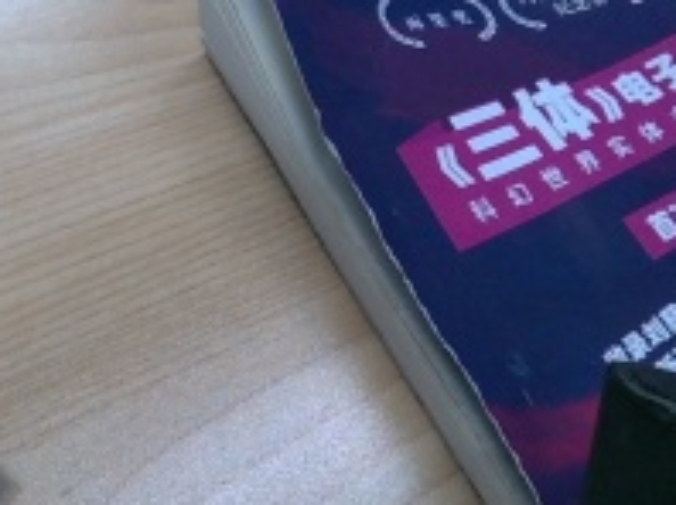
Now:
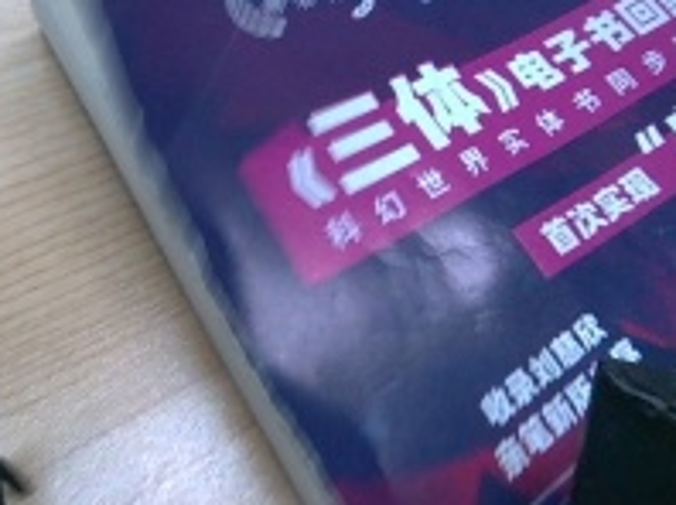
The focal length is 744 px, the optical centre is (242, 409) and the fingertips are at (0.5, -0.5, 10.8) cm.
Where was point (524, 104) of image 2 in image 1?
[628, 116]
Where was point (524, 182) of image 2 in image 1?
[630, 181]
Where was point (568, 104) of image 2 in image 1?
[667, 116]
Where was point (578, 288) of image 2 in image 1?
out of view
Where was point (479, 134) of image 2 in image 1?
[591, 140]
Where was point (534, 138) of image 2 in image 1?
[638, 144]
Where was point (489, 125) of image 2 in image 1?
[598, 132]
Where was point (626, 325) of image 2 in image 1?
out of view
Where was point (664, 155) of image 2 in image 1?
out of view
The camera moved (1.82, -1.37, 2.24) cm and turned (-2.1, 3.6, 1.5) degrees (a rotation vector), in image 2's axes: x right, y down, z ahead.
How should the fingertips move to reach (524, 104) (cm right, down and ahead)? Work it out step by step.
Match in image 1: (628, 116)
Lens distortion: small
Without the rotation = (628, 116) rotated by (2.1, -3.6, -1.5) degrees = (568, 84)
Parallax in x = 568 - 524 = 44 px
Pixels from centre = 568 - 242 = 326 px
Depth = (focal length * move right - pixels from centre * move ahead) / parallax = (744 * 1.82 - 326 * 2.24) / 44 = (1354.08 - 730.24) / 44 = 623.84 / 44 = 14.2 cm
Right of the camera = (x - centre x) * depth / focal length = (524 - 242) * 14.2 / 744 = 5.4 cm
Down from the camera = (y - centre y) * depth / focal length = (104 - 409) * 14.2 / 744 = -5.8 cm
From the fingertips = (right, down, depth) - fingertips = (5.4, -5.8, 14.2) - (0.5, -0.5, 10.8) = (4.9, -5.3, 3.4) cm
Between the fingers? no
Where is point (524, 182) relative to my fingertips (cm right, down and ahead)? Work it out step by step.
Match in image 1: (630, 181)
Lens distortion: small
Without the rotation = (630, 181) rotated by (2.1, -3.6, -1.5) degrees = (570, 149)
Parallax in x = 570 - 524 = 46 px
Pixels from centre = 570 - 242 = 328 px
Depth = (focal length * move right - pixels from centre * move ahead) / parallax = (744 * 1.82 - 328 * 2.24) / 46 = (1354.08 - 734.72) / 46 = 619.36 / 46 = 13.5 cm
Right of the camera = (x - centre x) * depth / focal length = (524 - 242) * 13.5 / 744 = 5.1 cm
Down from the camera = (y - centre y) * depth / focal length = (182 - 409) * 13.5 / 744 = -4.1 cm
From the fingertips = (right, down, depth) - fingertips = (5.1, -4.1, 13.5) - (0.5, -0.5, 10.8) = (4.6, -3.6, 2.7) cm
Between the fingers? no
